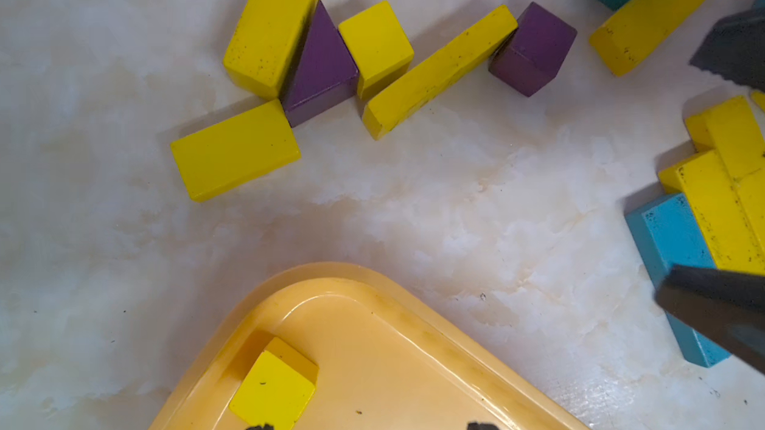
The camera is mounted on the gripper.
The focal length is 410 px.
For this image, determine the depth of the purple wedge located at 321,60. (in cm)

20.4 cm

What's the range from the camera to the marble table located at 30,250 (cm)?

21.1 cm

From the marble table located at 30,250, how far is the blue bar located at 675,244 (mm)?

349 mm

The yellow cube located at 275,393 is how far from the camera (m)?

0.187 m

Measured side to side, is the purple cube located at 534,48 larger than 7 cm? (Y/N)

N

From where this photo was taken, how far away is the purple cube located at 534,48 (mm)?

215 mm

